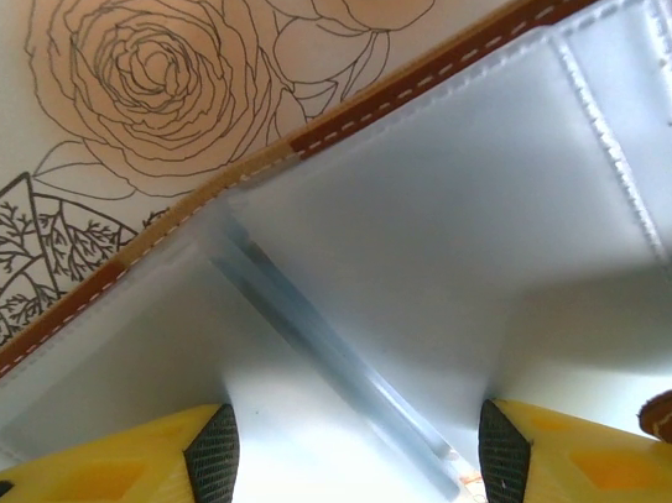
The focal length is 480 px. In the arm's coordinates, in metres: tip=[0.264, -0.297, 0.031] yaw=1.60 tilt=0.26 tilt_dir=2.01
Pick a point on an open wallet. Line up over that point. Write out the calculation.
Open wallet: at (468, 197)
Spot straight below the gripper: (353, 407)
Offset right in the picture ≈ 0.015 m
Offset up in the picture ≈ 0.047 m
Picture right, in the arm's axes = (cos(yaw), sin(yaw)) = (cos(1.60), sin(1.60)) = (-0.029, 1.000)
Picture up, in the arm's axes = (-sin(yaw), cos(yaw)) = (-1.000, -0.029)
Move = offset right · picture right + offset up · picture up = 0.015 · (-0.029, 1.000) + 0.047 · (-1.000, -0.029) = (-0.047, 0.014) m
New position = tip + move = (0.264, -0.297) + (-0.047, 0.014) = (0.217, -0.283) m
Distance to move = √((-0.047)² + 0.014²) = 0.049 m
Lined up already (within 0.02 m)? 0.049 ≥ 0.02, so no
